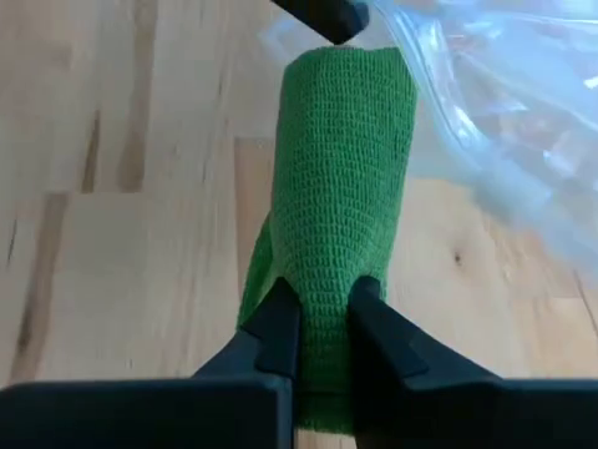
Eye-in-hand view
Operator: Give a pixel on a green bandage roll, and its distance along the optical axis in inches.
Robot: x=343, y=162, 4.0 in
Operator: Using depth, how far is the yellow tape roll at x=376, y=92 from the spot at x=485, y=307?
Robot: Yellow tape roll not visible.
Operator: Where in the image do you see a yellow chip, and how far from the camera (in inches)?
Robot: Yellow chip not found.
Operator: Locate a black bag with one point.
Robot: Not found.
